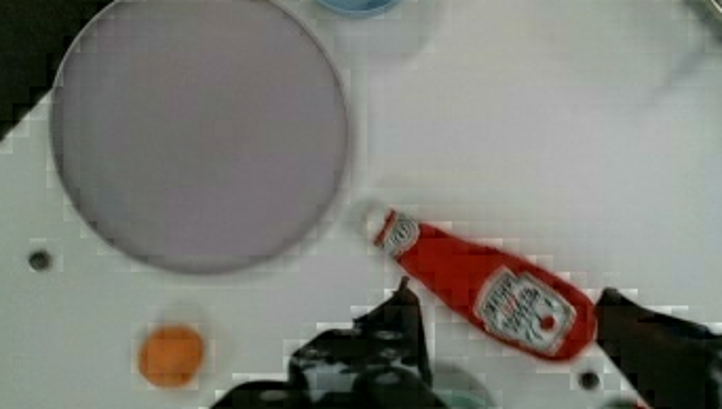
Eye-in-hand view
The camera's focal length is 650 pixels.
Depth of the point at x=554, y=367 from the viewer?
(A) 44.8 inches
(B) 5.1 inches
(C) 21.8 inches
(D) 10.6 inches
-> (C) 21.8 inches
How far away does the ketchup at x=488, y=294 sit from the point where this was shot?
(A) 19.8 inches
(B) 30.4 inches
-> (A) 19.8 inches
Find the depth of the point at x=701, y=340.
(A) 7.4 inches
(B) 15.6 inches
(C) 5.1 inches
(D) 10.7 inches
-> (C) 5.1 inches
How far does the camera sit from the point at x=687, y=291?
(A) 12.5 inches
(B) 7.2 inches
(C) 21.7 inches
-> (C) 21.7 inches
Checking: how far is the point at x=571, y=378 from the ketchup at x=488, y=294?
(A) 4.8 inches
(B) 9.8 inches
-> (A) 4.8 inches
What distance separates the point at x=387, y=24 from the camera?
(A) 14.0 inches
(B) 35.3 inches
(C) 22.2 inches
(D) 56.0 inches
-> (C) 22.2 inches
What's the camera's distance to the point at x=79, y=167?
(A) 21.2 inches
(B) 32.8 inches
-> (A) 21.2 inches
